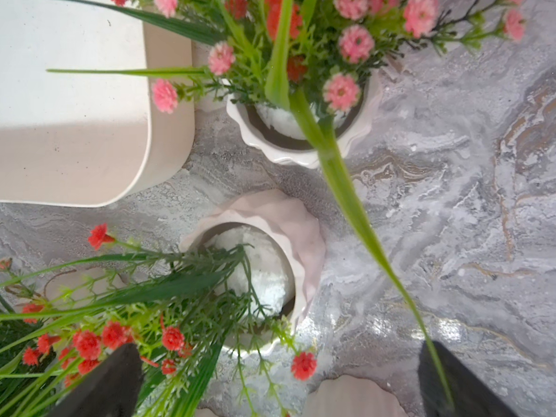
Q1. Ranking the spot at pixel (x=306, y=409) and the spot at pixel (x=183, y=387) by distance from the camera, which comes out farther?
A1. The spot at pixel (x=306, y=409).

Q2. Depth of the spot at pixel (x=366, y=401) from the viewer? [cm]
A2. 24.8 centimeters.

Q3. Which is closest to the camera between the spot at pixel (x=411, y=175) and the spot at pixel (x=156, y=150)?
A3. The spot at pixel (x=156, y=150).

